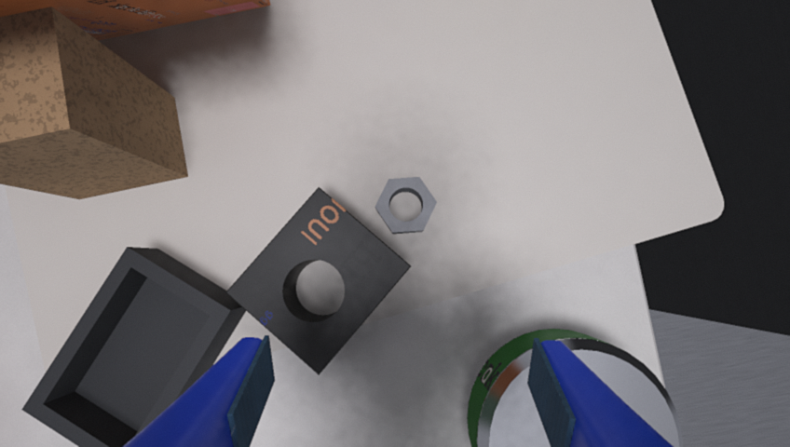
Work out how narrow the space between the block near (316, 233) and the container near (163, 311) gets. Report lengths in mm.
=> 5 mm.
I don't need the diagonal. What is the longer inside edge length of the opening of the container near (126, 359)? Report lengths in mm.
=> 68 mm.
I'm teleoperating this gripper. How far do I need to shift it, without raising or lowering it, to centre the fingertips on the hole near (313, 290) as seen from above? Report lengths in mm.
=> 39 mm.
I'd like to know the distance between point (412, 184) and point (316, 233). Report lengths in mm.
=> 51 mm.
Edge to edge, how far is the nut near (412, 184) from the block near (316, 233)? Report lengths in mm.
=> 6 mm.
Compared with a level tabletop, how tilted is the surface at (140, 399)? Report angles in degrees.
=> 0°.
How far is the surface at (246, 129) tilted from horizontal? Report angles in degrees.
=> 0°.
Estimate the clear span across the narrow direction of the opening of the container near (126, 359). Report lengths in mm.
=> 42 mm.
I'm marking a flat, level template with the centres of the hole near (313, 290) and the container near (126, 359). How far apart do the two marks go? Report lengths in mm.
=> 86 mm.
